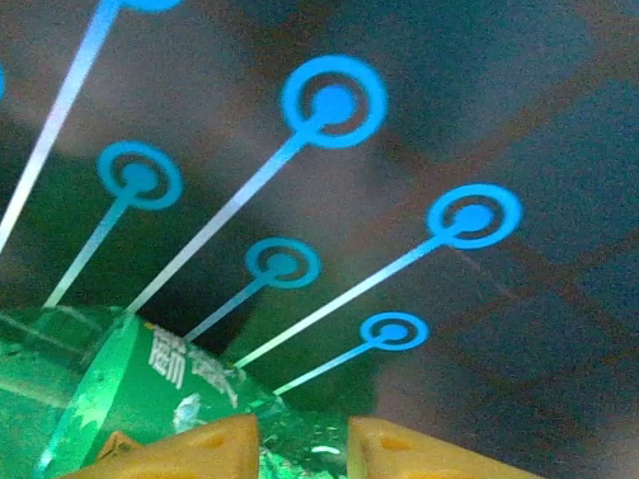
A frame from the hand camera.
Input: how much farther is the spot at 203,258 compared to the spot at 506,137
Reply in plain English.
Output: Taking the spot at 506,137 as the reference, the spot at 203,258 is farther away by 3.1cm.
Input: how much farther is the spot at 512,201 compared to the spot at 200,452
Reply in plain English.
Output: Taking the spot at 200,452 as the reference, the spot at 512,201 is farther away by 2.4cm.
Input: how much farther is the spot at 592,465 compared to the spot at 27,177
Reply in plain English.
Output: Taking the spot at 27,177 as the reference, the spot at 592,465 is farther away by 7.4cm.
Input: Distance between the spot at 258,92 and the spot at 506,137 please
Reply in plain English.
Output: In the real scene, the spot at 258,92 and the spot at 506,137 are separated by 4.2cm, point to point.
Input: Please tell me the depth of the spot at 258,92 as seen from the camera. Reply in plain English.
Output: The estimated depth of the spot at 258,92 from the camera is 8.4cm.
